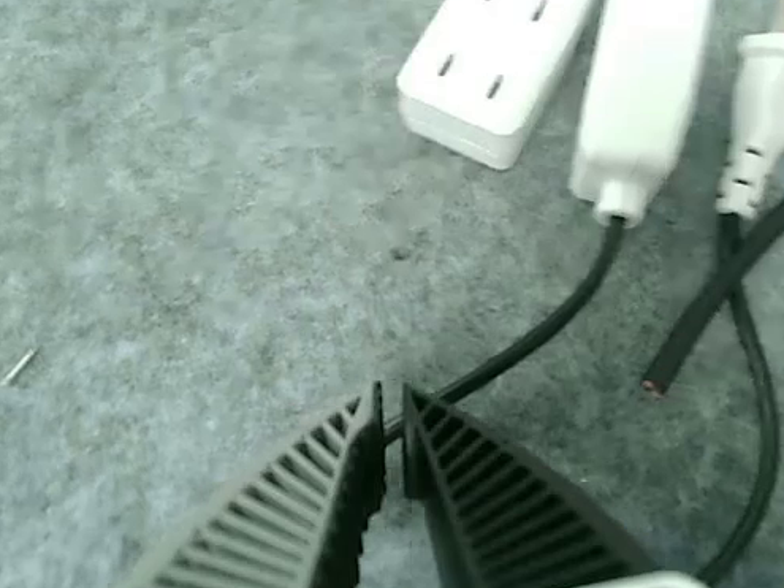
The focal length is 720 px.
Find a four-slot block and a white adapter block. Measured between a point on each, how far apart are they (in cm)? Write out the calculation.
Four-slot block: pixel (498, 49), depth ≈ 14.1 cm
White adapter block: pixel (643, 65), depth ≈ 12.8 cm
Gap across the image ≈ 2.6 cm
Depth gap = 14.1 - 12.8 = 1.3 cm
Straight-line distance = √(gap across the image² + depth gap²) = √(2.6² + 1.3²) = 2.9 cm
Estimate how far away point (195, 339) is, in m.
0.139
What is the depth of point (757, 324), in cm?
13.8
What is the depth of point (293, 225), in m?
0.143
